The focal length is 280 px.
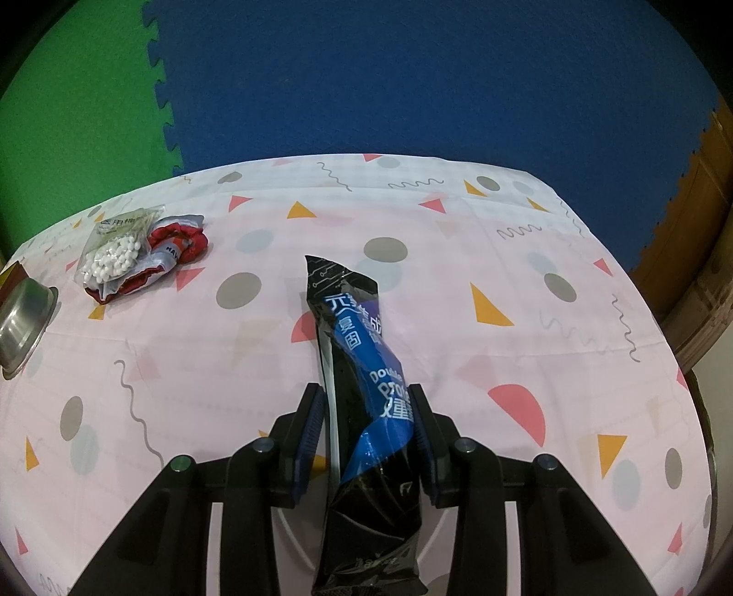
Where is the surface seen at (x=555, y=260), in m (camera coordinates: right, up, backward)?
(0.172, 0.049, -0.202)

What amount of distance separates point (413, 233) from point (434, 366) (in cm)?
11.6

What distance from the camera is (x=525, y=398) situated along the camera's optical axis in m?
0.123

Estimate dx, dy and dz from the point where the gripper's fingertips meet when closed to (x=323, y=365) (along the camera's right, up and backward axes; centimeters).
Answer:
(-1.9, 1.3, -0.1)

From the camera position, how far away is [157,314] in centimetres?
15.3

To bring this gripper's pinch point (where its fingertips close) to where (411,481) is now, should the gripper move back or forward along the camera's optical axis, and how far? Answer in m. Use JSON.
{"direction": "back", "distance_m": 0.053}

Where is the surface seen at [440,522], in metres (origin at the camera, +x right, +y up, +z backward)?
(0.033, -0.085, -0.089)

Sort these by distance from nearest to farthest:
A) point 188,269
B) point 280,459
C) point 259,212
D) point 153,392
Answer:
point 280,459
point 153,392
point 188,269
point 259,212

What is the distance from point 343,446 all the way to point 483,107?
15.92 inches

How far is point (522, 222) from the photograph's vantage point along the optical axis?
238mm

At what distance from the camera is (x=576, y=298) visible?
173 mm

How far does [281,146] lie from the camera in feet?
1.029

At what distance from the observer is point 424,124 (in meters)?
0.296

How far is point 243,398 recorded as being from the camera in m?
0.122

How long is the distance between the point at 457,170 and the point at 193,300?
1.057 feet

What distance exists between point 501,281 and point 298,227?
15.9 cm

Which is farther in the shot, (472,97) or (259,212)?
(472,97)

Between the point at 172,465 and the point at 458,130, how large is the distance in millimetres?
419

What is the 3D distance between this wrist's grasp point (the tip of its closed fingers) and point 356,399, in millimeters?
30

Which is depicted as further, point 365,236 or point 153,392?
point 365,236

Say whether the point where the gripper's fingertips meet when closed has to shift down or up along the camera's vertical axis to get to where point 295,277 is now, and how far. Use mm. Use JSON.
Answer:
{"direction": "up", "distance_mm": 61}

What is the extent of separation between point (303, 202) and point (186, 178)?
0.216 meters

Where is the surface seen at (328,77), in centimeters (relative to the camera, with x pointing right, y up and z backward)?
(-4.0, 28.8, -24.8)

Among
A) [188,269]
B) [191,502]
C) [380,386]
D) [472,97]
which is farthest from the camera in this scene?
[472,97]

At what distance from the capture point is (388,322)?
154 millimetres

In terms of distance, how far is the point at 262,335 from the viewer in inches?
5.76
